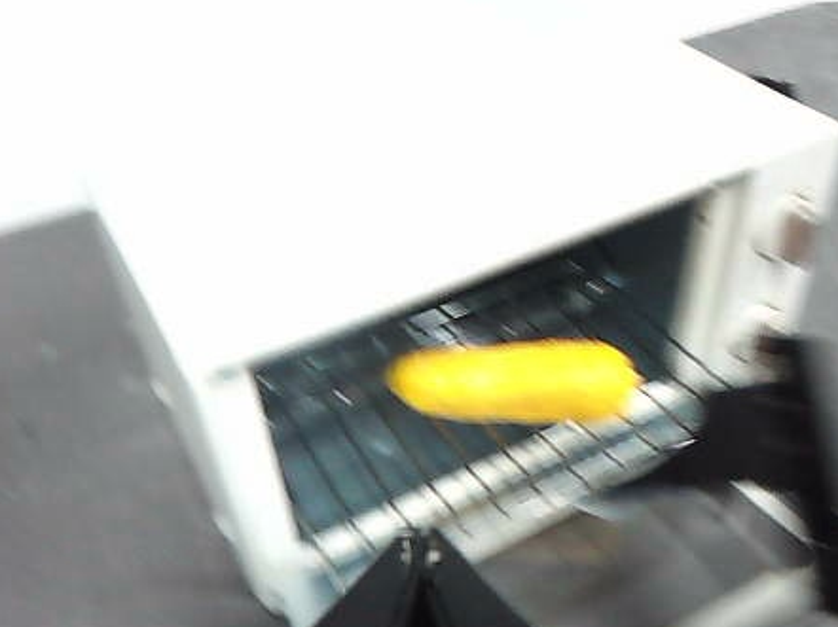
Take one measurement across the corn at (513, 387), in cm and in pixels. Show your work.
Actual size ≈ 4.2 cm
Endpoints: (513, 343), (513, 421)
Apparent size = 421 - 343 = 78 px
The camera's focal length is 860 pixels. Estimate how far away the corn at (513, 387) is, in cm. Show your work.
Distance = focal length × actual size / apparent size = 860 × 4.2 / 78 = 46.3 cm
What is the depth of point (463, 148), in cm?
44.2
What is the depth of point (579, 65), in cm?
50.0
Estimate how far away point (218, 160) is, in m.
0.450
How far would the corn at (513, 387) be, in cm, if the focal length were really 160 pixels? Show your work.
Distance = focal length × actual size / apparent size = 160 × 4.2 / 78 = 8.6 cm
